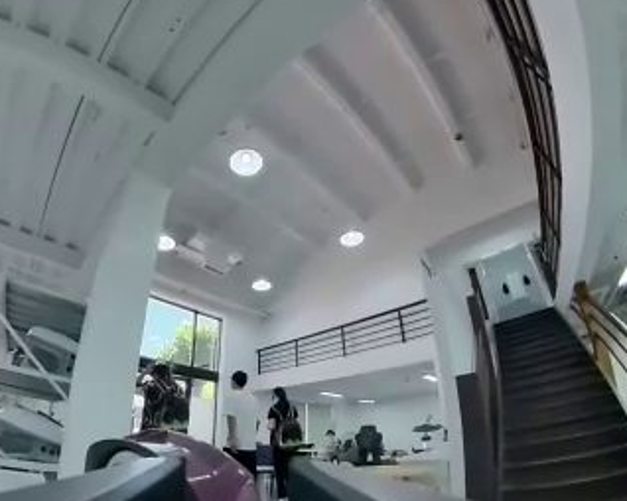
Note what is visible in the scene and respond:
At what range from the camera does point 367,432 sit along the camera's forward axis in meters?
4.926

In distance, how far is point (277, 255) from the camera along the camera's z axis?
331.77 inches

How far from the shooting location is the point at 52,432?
0.858 meters

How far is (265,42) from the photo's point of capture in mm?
1199

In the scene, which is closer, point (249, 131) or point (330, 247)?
point (249, 131)

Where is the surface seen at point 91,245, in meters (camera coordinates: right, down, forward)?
(-1.962, -0.126, 2.233)

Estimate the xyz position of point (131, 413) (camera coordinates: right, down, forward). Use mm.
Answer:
(-762, 682, 980)

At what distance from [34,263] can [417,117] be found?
6.987 m

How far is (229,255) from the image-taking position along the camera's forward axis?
7403 mm

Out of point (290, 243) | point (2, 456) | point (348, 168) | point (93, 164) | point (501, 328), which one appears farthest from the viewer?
point (290, 243)

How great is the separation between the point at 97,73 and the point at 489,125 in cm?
706.8

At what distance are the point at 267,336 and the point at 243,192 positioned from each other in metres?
4.242

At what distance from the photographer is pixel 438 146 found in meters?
6.835

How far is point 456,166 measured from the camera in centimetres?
731.9

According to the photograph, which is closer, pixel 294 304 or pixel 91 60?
pixel 91 60

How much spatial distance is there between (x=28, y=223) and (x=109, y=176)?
1.147 meters

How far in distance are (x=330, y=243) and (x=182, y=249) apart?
163.93 inches

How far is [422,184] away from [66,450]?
27.149 ft

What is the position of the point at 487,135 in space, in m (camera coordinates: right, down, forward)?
(3.811, -2.561, 6.364)

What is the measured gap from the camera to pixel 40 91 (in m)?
1.244

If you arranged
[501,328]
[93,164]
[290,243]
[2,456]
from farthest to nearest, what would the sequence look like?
[290,243] > [501,328] > [93,164] > [2,456]

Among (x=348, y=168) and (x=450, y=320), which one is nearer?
(x=450, y=320)

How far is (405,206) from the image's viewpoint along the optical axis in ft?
26.013
